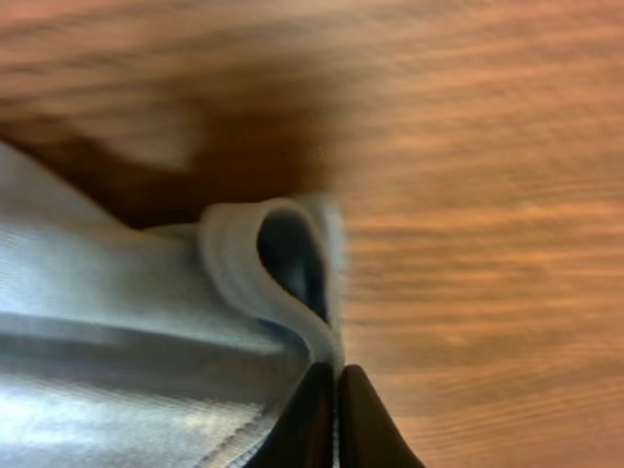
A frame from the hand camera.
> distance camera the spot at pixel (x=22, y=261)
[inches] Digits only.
4.7
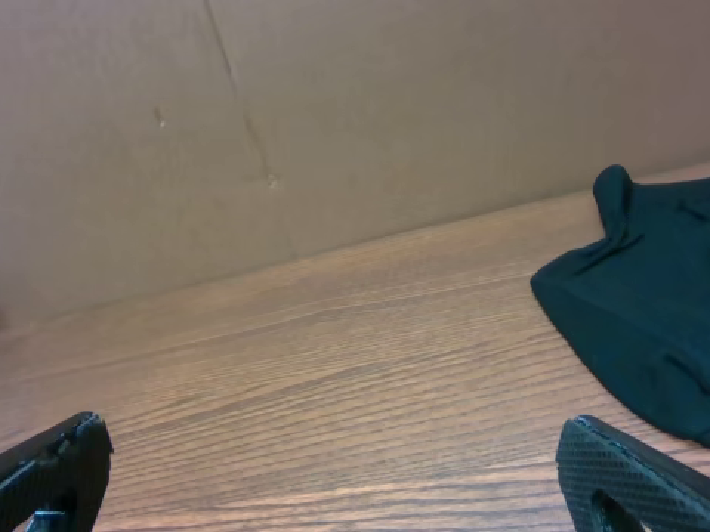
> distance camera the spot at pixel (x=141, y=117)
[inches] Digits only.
21.5
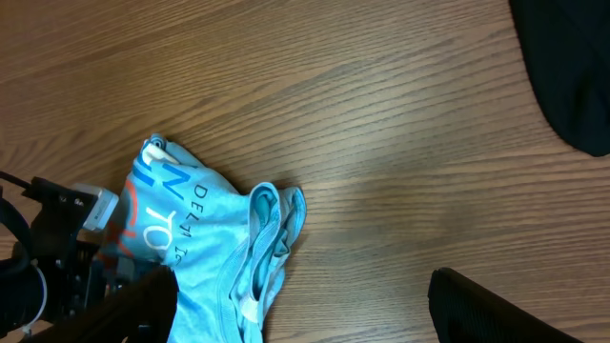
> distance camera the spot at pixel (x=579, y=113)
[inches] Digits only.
10.6
